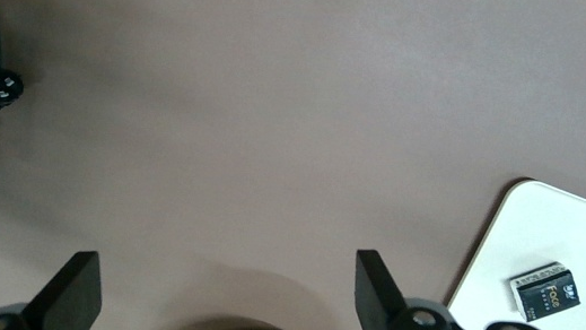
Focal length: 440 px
<question>Any idea how wide the small black box is? Report lengths in centimetres.</question>
<answer>7.1</answer>
